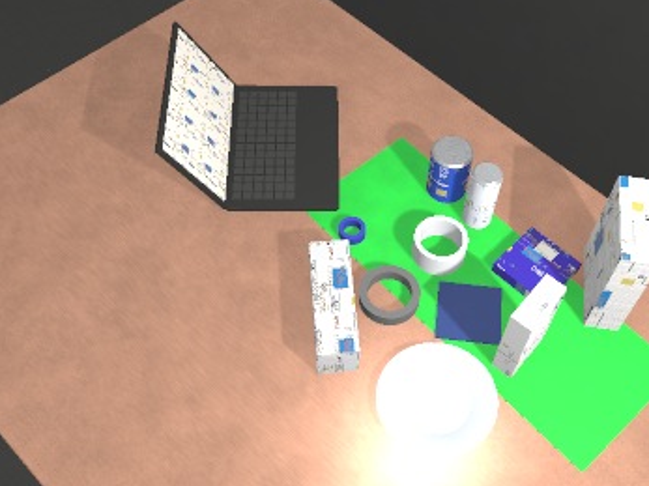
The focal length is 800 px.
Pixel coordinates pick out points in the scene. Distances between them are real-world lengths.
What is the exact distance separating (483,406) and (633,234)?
0.350 metres

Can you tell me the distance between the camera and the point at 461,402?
4.098 ft

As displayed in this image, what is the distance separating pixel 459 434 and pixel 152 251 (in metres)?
0.612

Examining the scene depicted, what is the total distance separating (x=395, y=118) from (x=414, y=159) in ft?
0.358

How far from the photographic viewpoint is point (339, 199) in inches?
57.62

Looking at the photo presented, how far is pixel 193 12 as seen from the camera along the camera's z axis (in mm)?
1754

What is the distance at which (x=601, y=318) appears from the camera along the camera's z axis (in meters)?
1.296

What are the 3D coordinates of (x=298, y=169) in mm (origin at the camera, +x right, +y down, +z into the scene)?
(-48, -137, 1500)

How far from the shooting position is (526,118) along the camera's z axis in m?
1.791

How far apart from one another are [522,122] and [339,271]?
2.408 ft

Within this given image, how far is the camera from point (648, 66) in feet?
4.751

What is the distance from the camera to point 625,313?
1268mm

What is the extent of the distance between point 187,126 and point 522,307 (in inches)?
25.90

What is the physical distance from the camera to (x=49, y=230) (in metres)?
1.445

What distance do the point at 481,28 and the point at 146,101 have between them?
0.723 meters

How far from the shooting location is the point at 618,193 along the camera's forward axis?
1226 mm

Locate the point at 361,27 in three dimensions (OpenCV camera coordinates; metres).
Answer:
(0.081, -0.463, 1.728)

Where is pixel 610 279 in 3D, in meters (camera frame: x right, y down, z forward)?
(0.437, 0.056, 1.197)

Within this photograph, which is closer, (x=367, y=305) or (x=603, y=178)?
(x=367, y=305)
